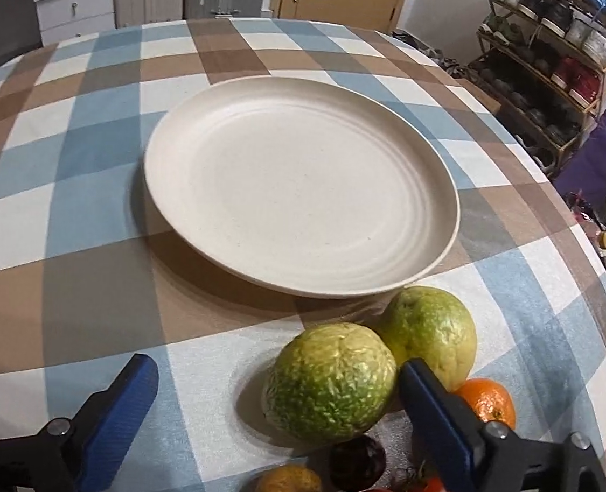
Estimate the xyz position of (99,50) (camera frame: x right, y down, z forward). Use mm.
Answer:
(-282, -290, 349)

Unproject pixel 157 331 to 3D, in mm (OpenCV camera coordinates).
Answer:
(-76, 44, 158)

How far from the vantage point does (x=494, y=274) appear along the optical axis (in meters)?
0.233

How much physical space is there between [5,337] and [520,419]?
1.076ft

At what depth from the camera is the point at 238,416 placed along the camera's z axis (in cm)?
14.2

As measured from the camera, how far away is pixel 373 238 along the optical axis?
0.722 ft

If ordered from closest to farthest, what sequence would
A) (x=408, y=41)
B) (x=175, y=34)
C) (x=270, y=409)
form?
(x=270, y=409) → (x=175, y=34) → (x=408, y=41)

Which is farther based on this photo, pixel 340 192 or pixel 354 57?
pixel 354 57

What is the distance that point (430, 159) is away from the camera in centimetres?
25.7

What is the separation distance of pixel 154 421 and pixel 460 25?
8.759 feet

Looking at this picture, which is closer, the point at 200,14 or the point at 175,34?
the point at 175,34

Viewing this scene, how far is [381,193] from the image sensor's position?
0.815 ft

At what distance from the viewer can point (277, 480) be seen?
11.0cm

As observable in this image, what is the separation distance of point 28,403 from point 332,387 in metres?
0.157

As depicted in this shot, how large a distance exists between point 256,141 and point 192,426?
209 millimetres

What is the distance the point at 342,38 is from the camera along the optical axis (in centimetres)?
48.7

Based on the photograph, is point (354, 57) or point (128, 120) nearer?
point (128, 120)

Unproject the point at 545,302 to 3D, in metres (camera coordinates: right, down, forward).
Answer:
(0.214, 0.045, 0.230)

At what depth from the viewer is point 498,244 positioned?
0.256m

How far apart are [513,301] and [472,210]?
0.091 meters

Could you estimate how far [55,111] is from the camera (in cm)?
25.4

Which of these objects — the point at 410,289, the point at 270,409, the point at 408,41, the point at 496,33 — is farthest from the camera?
the point at 408,41

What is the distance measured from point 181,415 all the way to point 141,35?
51.7 centimetres
